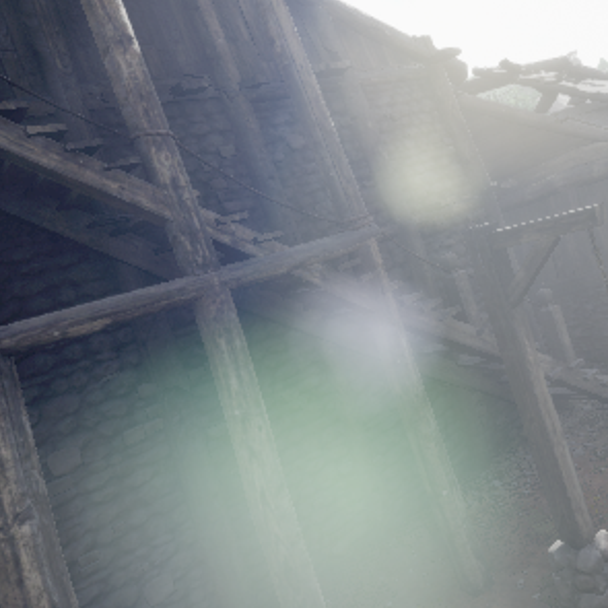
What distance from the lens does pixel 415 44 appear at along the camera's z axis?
12.8 metres

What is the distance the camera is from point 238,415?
7.59 meters

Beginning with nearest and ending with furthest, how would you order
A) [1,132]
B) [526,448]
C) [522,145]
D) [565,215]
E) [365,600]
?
1. [565,215]
2. [1,132]
3. [365,600]
4. [526,448]
5. [522,145]

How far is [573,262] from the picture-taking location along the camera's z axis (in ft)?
50.1

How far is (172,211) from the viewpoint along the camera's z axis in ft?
24.8

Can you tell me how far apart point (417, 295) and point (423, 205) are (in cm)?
389

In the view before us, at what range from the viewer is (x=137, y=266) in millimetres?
9351

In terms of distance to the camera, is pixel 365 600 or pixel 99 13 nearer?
pixel 99 13

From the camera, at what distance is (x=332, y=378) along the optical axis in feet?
35.5

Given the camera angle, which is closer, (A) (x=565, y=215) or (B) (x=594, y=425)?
(A) (x=565, y=215)

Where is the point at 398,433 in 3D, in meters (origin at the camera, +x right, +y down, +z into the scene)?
(1.68, 2.18, 11.37)

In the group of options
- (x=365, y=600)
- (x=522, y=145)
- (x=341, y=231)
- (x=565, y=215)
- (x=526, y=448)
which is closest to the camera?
(x=565, y=215)

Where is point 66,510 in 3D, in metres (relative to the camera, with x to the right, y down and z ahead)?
(-2.77, 2.44, 8.75)

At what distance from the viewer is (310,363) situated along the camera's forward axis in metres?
10.7

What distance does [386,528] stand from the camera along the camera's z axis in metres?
11.0

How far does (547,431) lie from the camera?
6.75m

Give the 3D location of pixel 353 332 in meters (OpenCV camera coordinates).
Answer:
(0.88, 0.45, 11.00)

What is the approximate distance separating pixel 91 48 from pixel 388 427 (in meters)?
7.42

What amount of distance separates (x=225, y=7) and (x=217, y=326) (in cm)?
610

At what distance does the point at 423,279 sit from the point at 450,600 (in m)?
5.32

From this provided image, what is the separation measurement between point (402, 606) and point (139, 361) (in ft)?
15.9

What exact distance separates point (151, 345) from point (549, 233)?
5.61 meters

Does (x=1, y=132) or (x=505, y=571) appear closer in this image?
(x=1, y=132)
